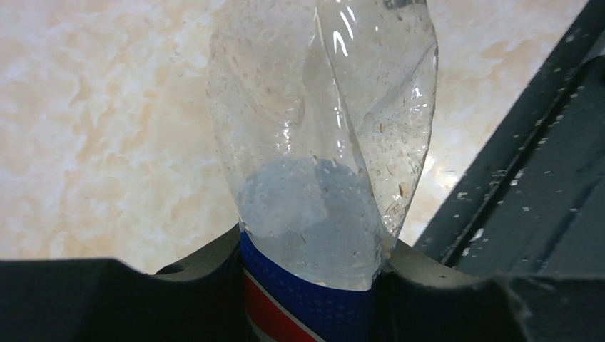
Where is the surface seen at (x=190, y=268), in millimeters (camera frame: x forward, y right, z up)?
(73, -28, -23)

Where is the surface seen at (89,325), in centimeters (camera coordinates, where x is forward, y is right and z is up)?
(3.0, -2.2, -1.5)

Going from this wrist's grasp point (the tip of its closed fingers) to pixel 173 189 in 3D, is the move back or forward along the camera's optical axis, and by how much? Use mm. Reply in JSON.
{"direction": "forward", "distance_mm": 109}

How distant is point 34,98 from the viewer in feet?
0.837

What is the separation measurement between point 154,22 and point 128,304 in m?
0.293

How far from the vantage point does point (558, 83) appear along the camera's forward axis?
0.286m

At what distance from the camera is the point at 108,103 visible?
25.9 cm

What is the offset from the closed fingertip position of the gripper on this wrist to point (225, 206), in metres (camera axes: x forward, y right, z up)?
(0.111, -0.070, -0.010)

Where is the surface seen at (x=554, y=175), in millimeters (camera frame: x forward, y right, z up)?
(277, 224, -4)

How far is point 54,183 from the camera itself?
25.2cm

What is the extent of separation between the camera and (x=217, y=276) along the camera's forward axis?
0.069 meters

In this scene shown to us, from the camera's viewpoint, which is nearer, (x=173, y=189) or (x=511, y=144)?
(x=173, y=189)

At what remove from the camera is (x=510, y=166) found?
0.916ft

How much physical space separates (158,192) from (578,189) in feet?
1.216

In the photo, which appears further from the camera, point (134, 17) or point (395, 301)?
point (134, 17)

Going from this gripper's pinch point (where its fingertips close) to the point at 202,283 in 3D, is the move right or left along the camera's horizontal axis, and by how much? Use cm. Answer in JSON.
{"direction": "left", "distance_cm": 1.9}

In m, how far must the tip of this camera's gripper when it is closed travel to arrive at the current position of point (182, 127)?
0.164

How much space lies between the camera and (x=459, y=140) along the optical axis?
27.6 centimetres

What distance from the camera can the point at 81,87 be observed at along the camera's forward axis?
10.15 inches

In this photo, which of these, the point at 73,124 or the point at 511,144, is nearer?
the point at 73,124

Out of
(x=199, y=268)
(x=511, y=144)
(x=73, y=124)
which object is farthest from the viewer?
(x=511, y=144)

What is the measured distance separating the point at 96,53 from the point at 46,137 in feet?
0.271

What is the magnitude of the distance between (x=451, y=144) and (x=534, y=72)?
0.354ft

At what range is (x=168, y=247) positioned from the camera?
0.255m

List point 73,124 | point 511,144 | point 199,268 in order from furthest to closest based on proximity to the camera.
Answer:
point 511,144
point 73,124
point 199,268

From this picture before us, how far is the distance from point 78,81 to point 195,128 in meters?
0.107

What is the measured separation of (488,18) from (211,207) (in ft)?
0.999
